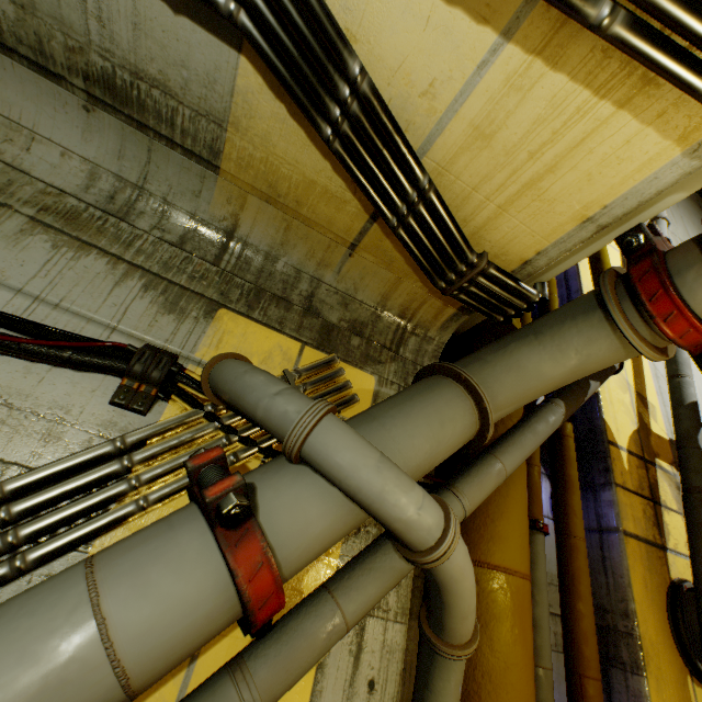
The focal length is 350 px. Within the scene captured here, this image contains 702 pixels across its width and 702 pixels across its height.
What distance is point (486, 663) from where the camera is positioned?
2148 millimetres

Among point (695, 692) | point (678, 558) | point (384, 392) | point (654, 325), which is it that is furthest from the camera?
point (678, 558)

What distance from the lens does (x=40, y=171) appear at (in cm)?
227

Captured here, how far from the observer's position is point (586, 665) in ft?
9.12

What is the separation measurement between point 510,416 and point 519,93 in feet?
7.57

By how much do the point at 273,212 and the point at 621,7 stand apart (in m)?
2.02

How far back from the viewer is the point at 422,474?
1.98 m

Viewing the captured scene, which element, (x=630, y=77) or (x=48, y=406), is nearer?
(x=630, y=77)

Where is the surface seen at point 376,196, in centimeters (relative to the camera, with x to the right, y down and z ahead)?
(16, -95, 217)

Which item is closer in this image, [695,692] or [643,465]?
[695,692]

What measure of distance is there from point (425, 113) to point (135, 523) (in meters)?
2.60

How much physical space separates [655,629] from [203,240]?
513 centimetres

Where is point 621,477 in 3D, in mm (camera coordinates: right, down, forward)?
(2949, 1382, 3828)

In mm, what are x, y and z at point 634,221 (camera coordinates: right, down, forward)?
(1739, -797, 2152)

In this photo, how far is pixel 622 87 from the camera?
157 cm

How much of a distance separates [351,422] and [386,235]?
139cm

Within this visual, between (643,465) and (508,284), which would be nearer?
(508,284)

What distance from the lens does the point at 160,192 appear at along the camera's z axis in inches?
97.8

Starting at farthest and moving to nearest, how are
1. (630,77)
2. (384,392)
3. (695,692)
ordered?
(695,692)
(384,392)
(630,77)

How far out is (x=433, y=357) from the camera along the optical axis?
3.20m

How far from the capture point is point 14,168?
221cm

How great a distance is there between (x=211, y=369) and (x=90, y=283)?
0.97 meters

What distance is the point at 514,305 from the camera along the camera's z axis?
8.75ft
